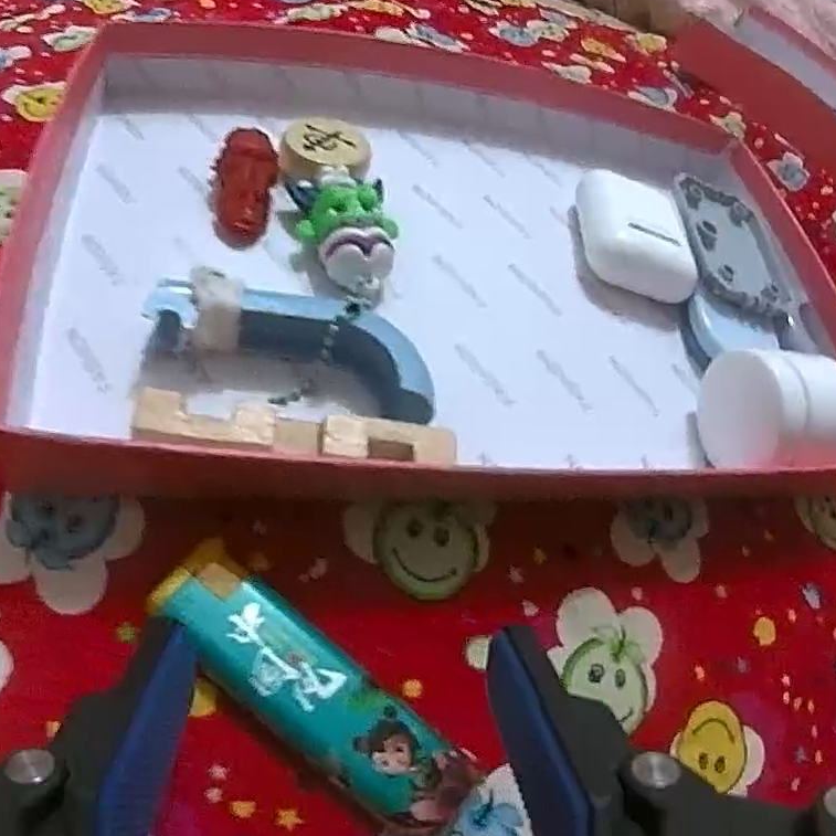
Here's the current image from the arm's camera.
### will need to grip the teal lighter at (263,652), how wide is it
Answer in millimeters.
Something like 22 millimeters.

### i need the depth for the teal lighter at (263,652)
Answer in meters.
Maybe 0.134 meters.

